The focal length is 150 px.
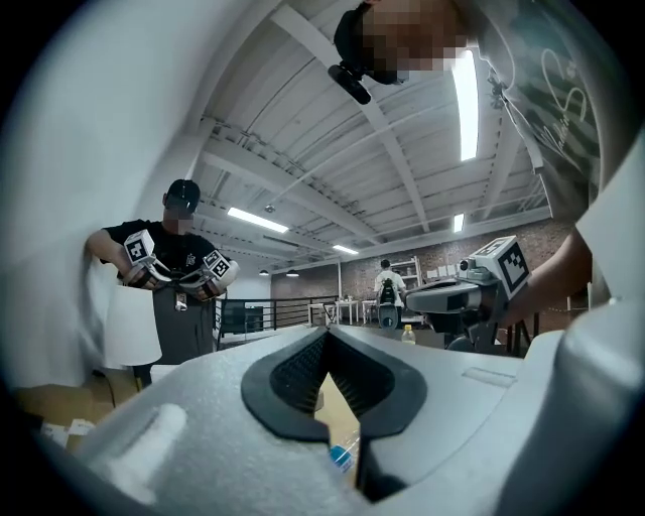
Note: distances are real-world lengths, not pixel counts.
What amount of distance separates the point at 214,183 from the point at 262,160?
1.231 metres

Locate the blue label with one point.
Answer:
[344,456]

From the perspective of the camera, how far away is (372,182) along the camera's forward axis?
2.637 metres

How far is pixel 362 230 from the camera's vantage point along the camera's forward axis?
4048 millimetres

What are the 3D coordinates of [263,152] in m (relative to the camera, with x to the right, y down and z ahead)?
(-0.878, -1.476, 1.865)

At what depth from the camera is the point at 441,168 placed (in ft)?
6.624

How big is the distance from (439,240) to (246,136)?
5399mm

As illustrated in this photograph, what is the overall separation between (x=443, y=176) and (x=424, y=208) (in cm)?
113.7

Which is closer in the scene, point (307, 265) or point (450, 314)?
point (450, 314)

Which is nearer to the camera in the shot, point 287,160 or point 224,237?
point 287,160

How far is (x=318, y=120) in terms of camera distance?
4.812ft

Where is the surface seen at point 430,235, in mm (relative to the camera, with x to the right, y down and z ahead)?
(3397, -629, 4273)

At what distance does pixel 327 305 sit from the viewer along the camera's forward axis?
469.8 cm

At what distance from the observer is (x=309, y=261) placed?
18.527ft

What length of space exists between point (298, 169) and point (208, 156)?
1.342m

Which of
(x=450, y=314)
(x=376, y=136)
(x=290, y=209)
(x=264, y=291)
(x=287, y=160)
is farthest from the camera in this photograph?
(x=264, y=291)

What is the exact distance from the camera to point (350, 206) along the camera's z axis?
3.413 metres

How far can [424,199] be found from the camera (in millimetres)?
2915
